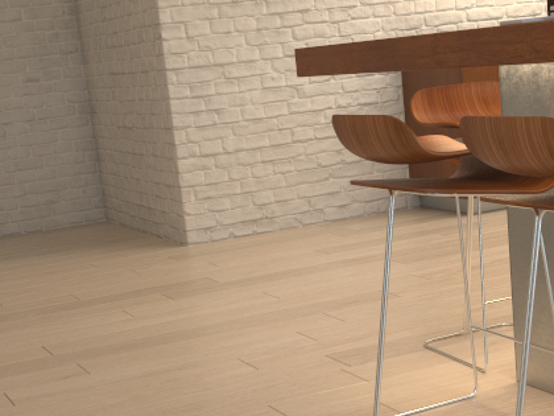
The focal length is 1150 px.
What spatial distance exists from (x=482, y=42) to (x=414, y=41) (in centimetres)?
26

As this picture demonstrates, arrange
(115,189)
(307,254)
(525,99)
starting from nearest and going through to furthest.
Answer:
1. (525,99)
2. (307,254)
3. (115,189)

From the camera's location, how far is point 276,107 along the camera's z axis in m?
6.09

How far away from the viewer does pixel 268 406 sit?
3063 millimetres

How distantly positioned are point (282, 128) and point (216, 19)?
0.65 metres

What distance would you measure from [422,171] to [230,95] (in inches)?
44.8

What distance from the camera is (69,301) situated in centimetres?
481

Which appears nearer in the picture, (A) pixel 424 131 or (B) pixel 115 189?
(A) pixel 424 131

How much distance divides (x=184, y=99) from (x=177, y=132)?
17cm

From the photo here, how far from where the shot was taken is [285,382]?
326cm

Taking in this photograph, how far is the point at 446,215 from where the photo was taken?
19.8 ft

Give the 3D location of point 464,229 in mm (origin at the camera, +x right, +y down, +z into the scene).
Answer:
(907, 106, 5571)

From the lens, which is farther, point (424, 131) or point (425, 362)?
point (424, 131)

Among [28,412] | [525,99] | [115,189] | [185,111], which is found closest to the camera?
[525,99]

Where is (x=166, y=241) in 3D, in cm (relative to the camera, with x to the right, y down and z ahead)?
(-59, 18, 622)

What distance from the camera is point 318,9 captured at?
614 cm

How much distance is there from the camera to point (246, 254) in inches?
217

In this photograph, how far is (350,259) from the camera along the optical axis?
5.09m

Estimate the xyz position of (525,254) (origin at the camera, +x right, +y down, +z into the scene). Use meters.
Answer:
(0.63, 0.12, 2.93)

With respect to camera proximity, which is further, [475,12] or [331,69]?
[475,12]

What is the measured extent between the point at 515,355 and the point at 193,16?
10.3ft

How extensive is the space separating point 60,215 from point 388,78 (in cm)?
228

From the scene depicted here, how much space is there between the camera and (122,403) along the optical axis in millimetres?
3226
